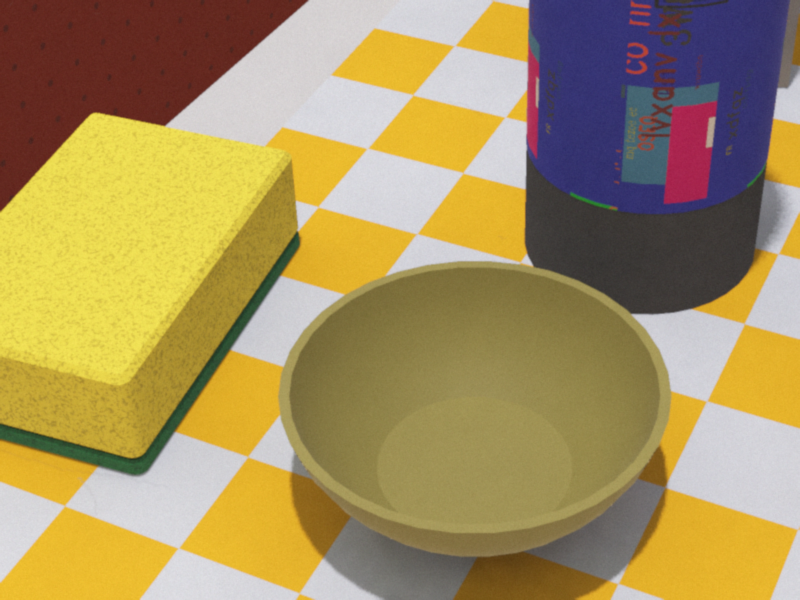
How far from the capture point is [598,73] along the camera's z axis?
45.4 centimetres

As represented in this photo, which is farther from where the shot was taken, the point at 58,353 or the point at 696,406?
the point at 696,406

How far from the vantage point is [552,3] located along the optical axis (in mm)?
454

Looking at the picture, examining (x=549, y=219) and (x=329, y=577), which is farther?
(x=549, y=219)

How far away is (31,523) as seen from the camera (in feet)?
1.471

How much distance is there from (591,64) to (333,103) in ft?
0.553

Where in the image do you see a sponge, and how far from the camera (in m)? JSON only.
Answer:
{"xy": [132, 283], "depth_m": 0.466}

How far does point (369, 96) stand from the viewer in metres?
0.606

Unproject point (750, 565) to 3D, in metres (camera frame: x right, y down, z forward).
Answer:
(0.093, 0.071, 0.428)

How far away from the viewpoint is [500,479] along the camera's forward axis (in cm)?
44.9

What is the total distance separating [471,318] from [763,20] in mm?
119

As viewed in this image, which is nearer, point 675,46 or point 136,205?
point 675,46

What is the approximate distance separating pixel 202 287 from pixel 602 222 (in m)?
0.122

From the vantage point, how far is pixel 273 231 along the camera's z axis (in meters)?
0.512

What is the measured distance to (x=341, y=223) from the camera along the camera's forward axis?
1.794 ft

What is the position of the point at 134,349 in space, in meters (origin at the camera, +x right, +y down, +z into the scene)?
(-0.073, 0.014, 0.444)

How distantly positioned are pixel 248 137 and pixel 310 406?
17.2 centimetres

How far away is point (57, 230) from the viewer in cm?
48.6
